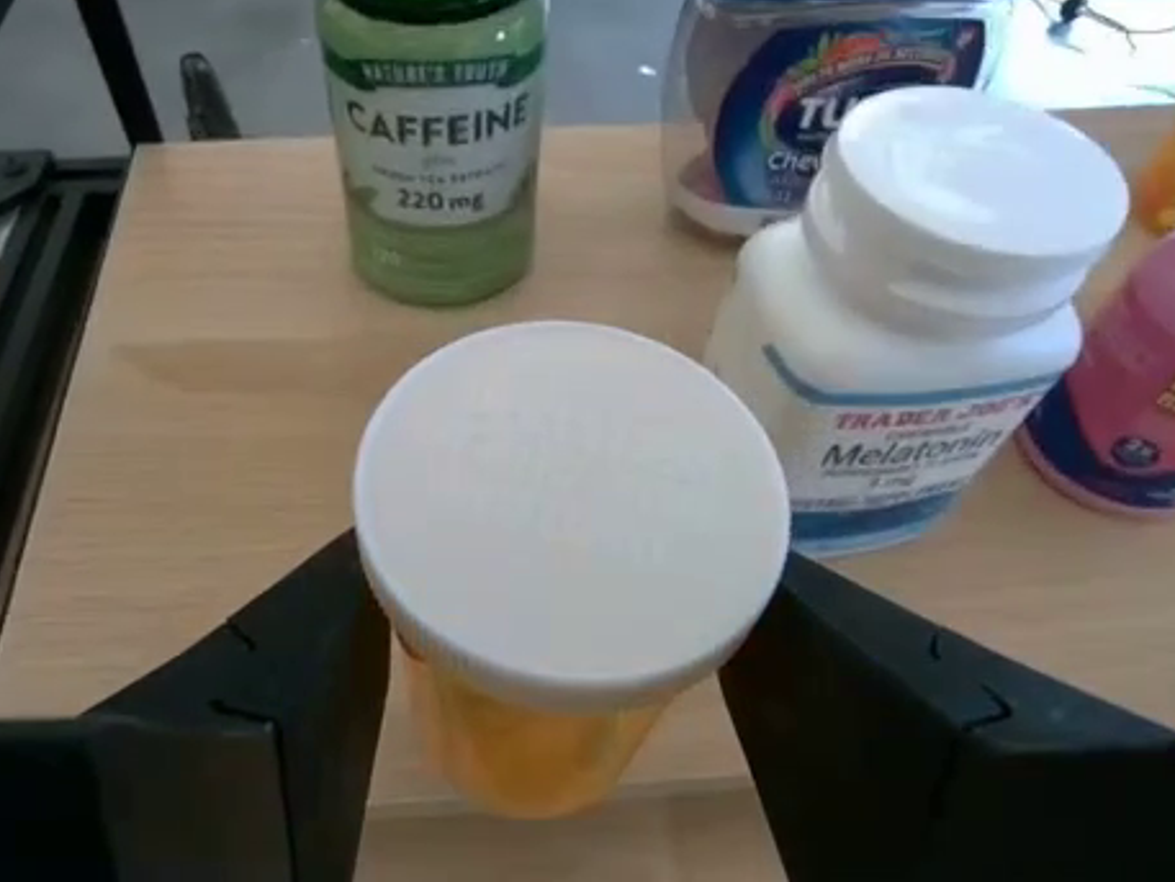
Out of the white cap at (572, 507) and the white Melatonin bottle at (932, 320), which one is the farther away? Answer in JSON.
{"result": "white Melatonin bottle"}
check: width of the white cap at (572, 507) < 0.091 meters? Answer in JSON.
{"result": true}
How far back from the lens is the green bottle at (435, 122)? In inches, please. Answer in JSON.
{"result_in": 6.4}
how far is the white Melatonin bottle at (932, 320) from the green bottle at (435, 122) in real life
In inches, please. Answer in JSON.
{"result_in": 3.8}
